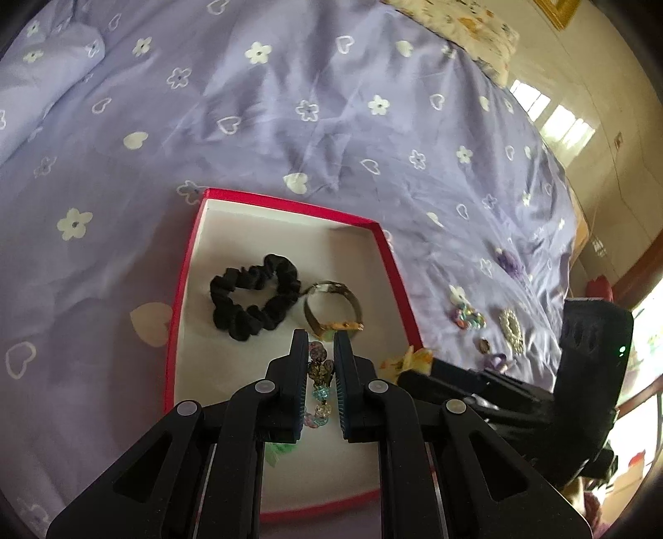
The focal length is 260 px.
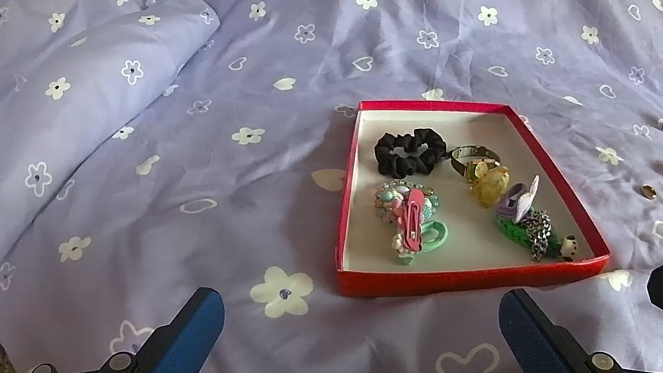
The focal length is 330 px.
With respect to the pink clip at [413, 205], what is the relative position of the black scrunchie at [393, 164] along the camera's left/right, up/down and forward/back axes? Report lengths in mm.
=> left by 9, up by 39, forward by 75
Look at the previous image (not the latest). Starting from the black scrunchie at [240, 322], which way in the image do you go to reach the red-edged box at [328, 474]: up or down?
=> down
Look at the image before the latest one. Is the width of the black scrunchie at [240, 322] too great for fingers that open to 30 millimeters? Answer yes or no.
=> yes
